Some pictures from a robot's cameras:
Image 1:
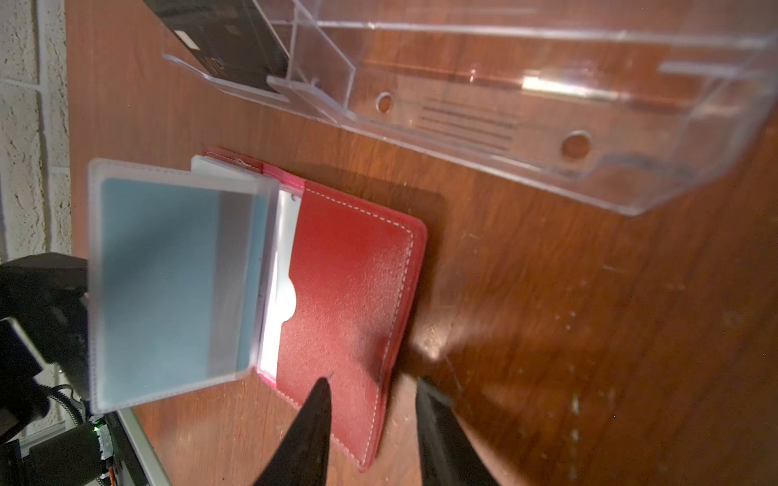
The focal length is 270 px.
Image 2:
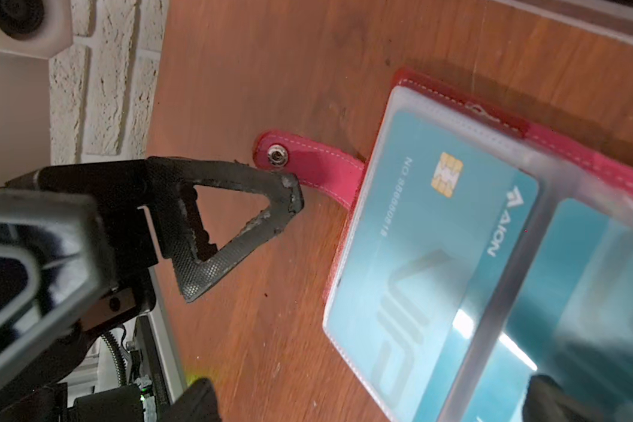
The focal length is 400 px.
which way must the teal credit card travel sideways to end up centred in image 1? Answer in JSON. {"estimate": "right"}
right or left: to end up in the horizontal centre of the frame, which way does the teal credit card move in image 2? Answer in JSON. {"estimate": "left"}
